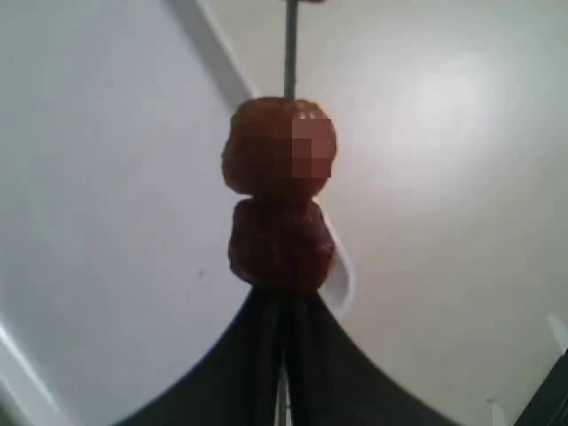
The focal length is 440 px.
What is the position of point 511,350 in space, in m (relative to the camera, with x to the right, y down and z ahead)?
(0.198, 0.136, 0.381)

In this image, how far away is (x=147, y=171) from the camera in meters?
0.23

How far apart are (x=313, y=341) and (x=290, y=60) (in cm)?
24.6

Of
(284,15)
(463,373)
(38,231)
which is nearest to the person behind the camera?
(38,231)

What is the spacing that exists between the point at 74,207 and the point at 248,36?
5.91 inches

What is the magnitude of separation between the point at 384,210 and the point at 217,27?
172mm

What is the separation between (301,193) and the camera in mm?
98

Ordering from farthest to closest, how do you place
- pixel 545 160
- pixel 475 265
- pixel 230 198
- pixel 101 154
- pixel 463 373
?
pixel 545 160 > pixel 475 265 > pixel 463 373 > pixel 230 198 > pixel 101 154

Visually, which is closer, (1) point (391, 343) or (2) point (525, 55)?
(1) point (391, 343)

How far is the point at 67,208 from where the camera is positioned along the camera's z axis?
0.696 feet

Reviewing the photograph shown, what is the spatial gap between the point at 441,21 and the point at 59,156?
0.34 m

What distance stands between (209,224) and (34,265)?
88 mm

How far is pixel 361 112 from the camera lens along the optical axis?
32.8 cm

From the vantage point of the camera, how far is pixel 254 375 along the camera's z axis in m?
0.07

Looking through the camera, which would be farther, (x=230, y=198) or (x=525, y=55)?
(x=525, y=55)

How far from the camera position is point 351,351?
0.265 ft

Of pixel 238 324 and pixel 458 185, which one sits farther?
pixel 458 185

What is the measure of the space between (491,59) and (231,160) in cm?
41.0

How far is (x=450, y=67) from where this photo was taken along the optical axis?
39.2 centimetres

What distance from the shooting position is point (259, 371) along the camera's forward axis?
73 millimetres

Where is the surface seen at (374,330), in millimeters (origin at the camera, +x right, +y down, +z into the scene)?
(64, 95, 303)

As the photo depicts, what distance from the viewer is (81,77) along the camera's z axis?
226 millimetres

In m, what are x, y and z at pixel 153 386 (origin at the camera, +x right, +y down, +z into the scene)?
(-0.065, 0.097, 0.220)
